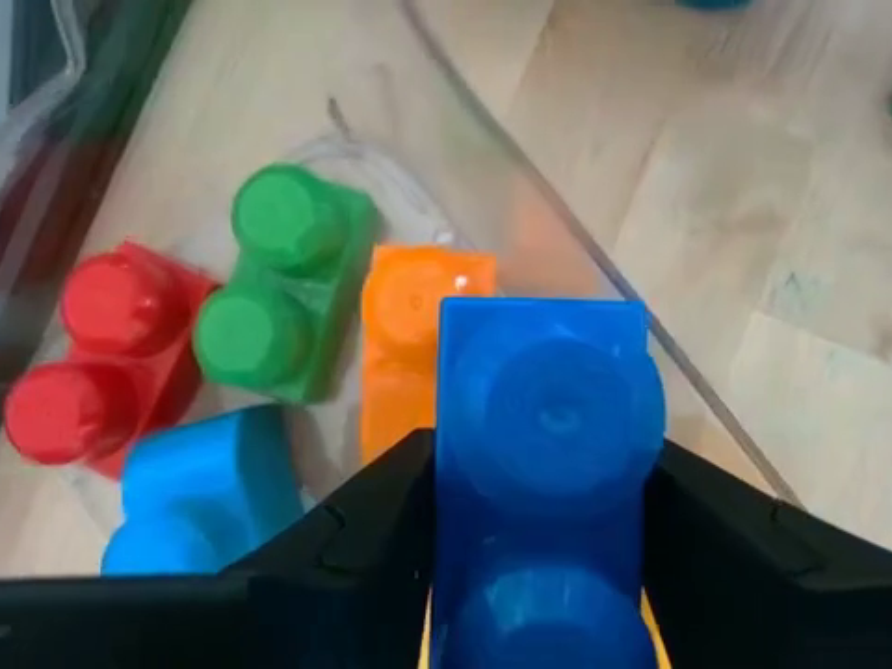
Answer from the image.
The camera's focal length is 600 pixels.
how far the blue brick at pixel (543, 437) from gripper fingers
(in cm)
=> 3.6 cm
